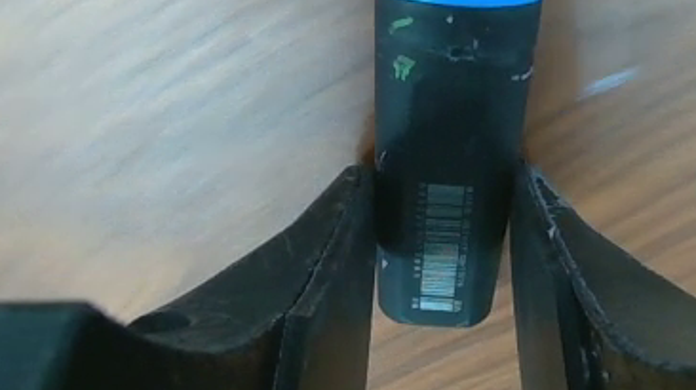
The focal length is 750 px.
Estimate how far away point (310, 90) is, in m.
0.145
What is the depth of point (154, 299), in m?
0.171
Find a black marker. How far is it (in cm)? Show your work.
Position in the image: (440, 128)
Edges: (375, 71), (533, 71)
Apparent size = 533 - 375 = 158 px
True size ~ 2.7 cm
Distance from the camera = focal length * true size / apparent size = 750 * 2.7 / 158 = 12.8 cm
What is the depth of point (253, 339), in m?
0.065
